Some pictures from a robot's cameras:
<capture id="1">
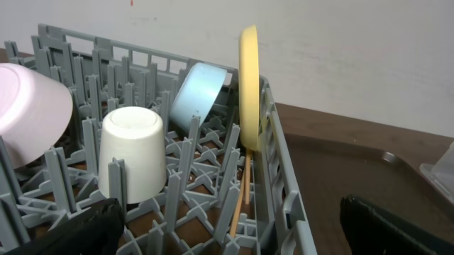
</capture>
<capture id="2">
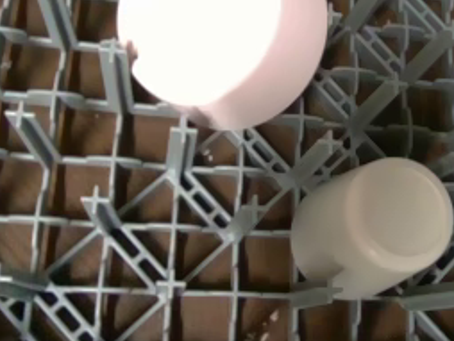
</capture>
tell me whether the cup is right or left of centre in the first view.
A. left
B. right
A
